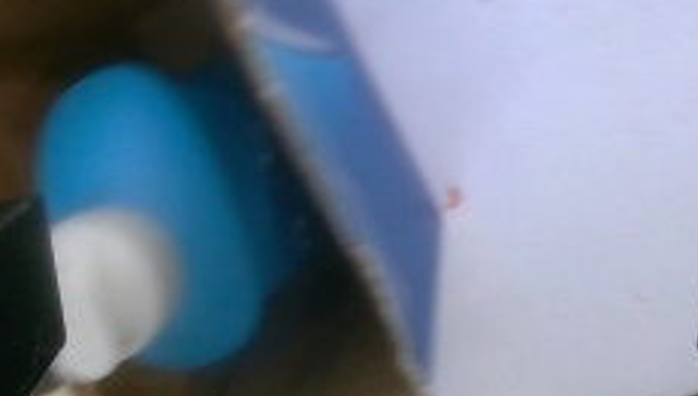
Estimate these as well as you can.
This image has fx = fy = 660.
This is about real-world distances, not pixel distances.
A straight line from the point at (261, 161) to the point at (663, 282) would be 8.7 inches long.
The z-distance from the camera to the point at (143, 237) is 5.7 inches.
distance from the point at (500, 355) to the point at (143, 237) is roughly 9.5 inches
The real-world distance between the point at (578, 83) and the point at (1, 152) is approximately 9.3 inches.
The camera is separated from the point at (663, 282) by 12.6 inches.
